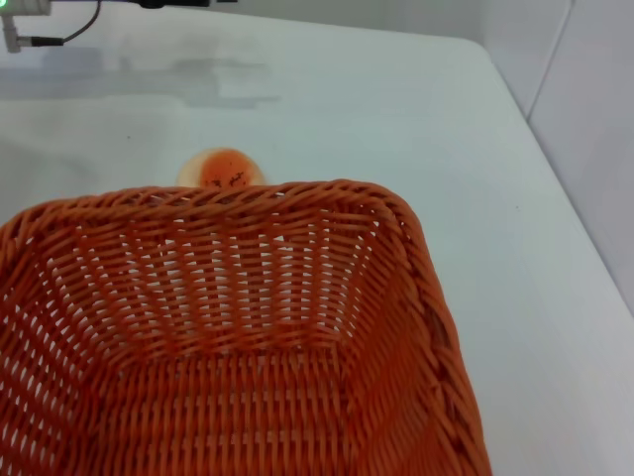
- From where this photo was taken, how far away is the spot at x=457, y=178? I need it in centimetres.
- 51.5 cm
- Seen from the camera, which is farther off, the basket @ x=237, y=337 or the spot at x=141, y=195?
- the basket @ x=237, y=337
